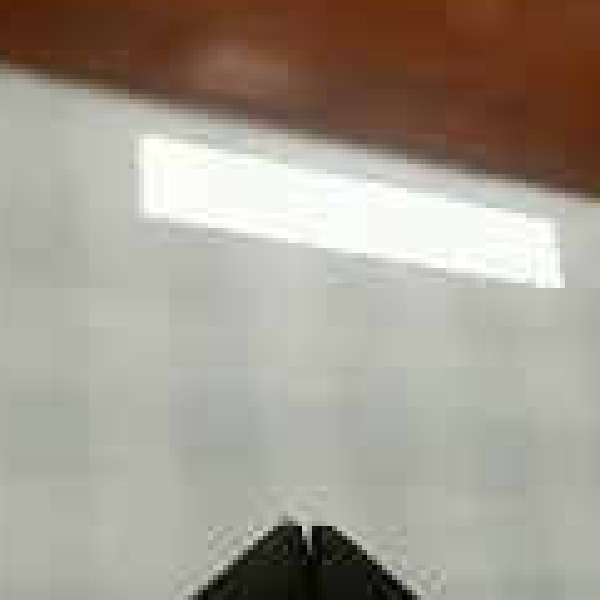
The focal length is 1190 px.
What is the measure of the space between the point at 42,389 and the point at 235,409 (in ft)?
0.276

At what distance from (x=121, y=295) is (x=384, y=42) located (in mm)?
181

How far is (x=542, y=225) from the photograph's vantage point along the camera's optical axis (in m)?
0.650

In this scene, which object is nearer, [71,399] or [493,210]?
[71,399]

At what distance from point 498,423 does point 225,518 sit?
15.9 centimetres

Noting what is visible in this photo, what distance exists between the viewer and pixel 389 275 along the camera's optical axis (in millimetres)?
580

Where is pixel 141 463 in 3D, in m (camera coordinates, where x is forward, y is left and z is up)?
(0.476, 0.064, -0.066)

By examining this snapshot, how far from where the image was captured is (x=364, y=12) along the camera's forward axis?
557 millimetres

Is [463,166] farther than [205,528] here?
Yes

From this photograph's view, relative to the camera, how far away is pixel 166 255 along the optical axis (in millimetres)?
523

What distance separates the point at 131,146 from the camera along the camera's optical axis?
539mm

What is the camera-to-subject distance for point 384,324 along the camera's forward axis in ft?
1.856

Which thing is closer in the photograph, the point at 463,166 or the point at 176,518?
the point at 176,518

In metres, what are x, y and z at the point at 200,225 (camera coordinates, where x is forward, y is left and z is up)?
(0.539, 0.044, 0.033)

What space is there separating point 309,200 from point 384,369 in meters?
0.089

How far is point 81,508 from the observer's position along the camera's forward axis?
0.452 meters

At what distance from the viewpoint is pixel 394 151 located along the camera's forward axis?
621 mm

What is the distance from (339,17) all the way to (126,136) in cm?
11.2

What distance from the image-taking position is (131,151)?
538 mm

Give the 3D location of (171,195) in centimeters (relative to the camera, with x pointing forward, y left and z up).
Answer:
(53.9, 5.7, 4.6)

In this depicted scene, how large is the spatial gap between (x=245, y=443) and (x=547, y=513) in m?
0.160
